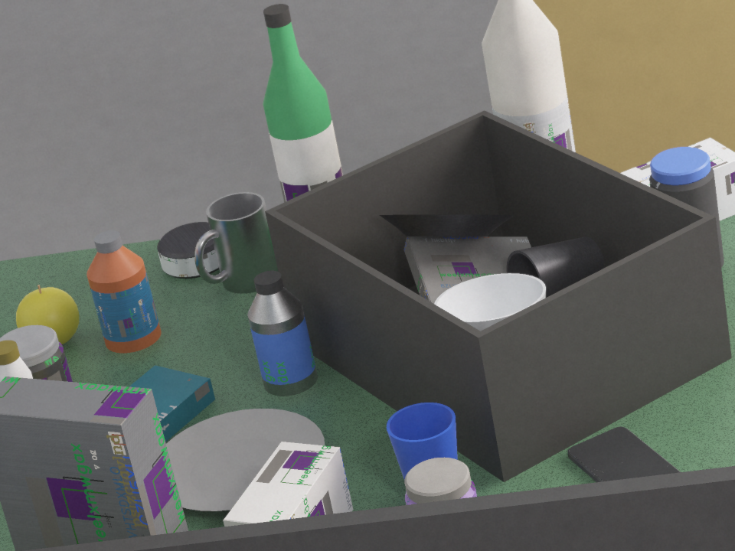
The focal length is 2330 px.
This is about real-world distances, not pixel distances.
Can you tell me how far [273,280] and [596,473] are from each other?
0.424 metres

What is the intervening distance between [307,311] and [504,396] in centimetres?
35.2

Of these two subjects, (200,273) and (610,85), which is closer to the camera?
(200,273)

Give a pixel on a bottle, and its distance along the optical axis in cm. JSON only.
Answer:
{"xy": [122, 296], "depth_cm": 263.5}

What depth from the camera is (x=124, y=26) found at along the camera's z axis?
5.769 metres

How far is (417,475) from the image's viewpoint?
7.107 ft

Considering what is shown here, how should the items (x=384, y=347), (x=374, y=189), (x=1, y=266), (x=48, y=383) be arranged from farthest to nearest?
(x=1, y=266) → (x=374, y=189) → (x=384, y=347) → (x=48, y=383)

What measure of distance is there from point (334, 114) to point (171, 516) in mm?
2949

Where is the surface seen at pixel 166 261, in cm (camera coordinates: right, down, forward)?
(-24.1, -1.7, 279.7)

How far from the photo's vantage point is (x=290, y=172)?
2759mm

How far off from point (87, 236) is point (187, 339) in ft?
7.125

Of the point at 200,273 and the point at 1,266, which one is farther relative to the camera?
the point at 1,266

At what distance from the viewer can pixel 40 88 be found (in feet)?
18.120

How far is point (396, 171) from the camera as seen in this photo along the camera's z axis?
8.578ft

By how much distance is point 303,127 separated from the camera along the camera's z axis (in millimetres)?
2725

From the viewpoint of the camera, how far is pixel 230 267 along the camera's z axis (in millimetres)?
2732

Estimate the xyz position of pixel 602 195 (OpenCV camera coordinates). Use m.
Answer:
(0.253, -0.086, 2.509)

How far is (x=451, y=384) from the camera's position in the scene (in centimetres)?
232.7
